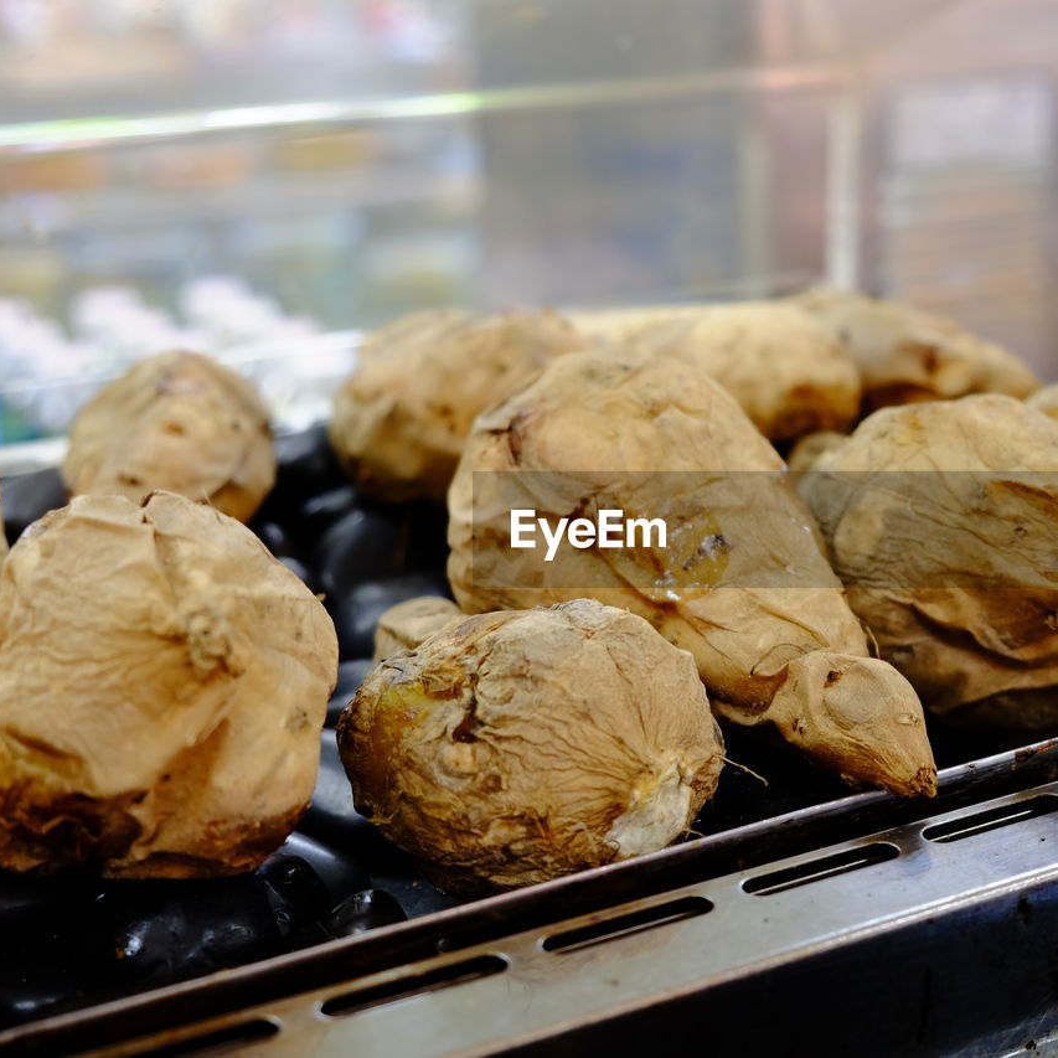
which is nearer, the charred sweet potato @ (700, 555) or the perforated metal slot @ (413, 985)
The perforated metal slot.
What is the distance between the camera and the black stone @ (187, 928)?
21.0 in.
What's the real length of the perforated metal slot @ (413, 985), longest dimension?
1.7 in.
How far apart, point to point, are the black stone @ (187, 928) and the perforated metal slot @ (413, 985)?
2.3 in.
